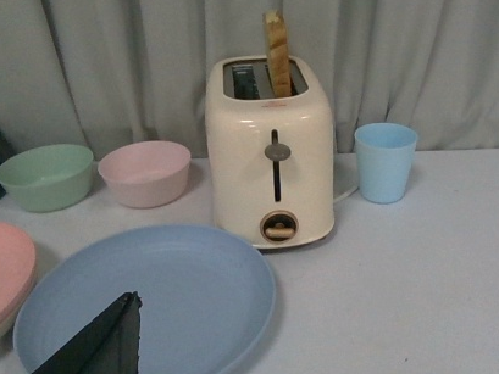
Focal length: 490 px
[request] Relative to the gripper, how far over to the left or right is the blue plate seen at (151, 308) (inches)?
[reply] 5.1 inches to the left
[request] How far forward along the gripper's axis does the blue plate seen at (151, 308) sit relative to the gripper's fingertips (inches)?
[reply] 10.4 inches
[request] Seen from my wrist camera, is the blue plate seen at (151, 308) above or below my line, and how far (inches)?
[reply] 10.4 inches down
